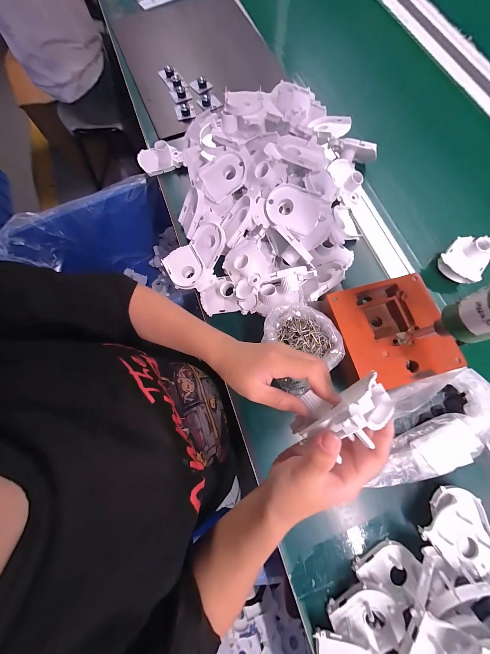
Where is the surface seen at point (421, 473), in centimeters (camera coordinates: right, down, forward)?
(24.6, 20.4, 31.7)

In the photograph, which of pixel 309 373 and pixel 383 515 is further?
pixel 383 515

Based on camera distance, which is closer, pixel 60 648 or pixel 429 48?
pixel 60 648

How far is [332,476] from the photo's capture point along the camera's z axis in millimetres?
193

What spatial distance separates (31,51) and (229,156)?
0.790m

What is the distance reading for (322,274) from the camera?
395mm

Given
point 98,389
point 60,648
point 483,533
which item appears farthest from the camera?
point 483,533

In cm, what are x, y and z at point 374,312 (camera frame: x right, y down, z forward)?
(21.0, -2.3, 36.9)

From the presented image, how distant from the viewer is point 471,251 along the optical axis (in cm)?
39.5

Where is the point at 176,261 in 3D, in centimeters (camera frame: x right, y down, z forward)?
(-12.3, -11.8, 41.0)

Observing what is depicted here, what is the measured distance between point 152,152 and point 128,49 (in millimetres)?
558

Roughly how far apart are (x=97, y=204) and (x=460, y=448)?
3.119 ft

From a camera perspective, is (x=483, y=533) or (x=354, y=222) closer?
(x=483, y=533)

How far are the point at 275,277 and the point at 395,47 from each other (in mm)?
1183

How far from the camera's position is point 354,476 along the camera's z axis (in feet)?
0.628

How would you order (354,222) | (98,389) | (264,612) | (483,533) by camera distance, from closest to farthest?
(98,389)
(483,533)
(354,222)
(264,612)

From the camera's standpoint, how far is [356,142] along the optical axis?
1.456ft

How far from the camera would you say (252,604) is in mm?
585

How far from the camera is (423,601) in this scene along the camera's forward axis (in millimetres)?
259

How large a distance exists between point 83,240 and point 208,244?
517 mm

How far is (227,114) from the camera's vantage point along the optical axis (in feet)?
1.264

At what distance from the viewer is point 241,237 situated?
0.383 m

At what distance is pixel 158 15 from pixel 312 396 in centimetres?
109.0
